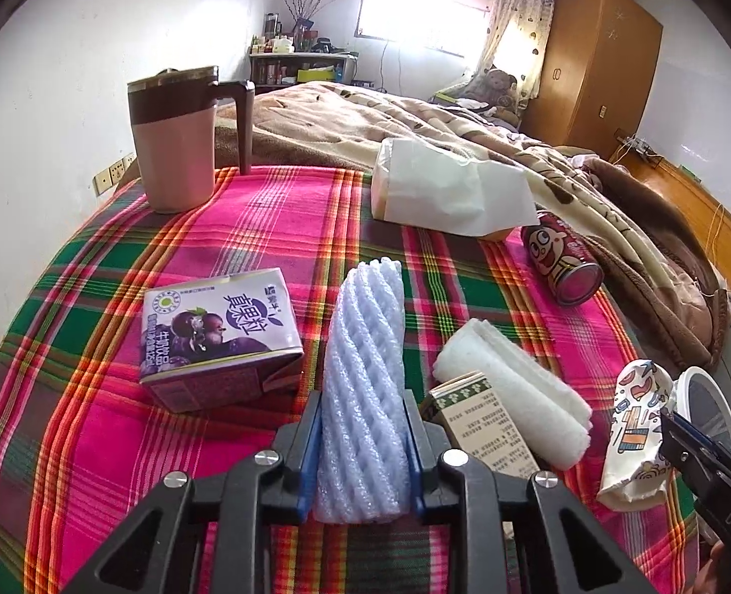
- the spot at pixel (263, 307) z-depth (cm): 13.0
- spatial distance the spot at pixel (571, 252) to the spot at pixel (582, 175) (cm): 100.8
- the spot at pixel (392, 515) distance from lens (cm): 7.6
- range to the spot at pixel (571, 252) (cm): 21.2
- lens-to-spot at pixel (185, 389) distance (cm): 10.6
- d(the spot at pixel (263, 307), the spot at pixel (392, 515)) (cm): 9.7
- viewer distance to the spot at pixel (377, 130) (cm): 66.6
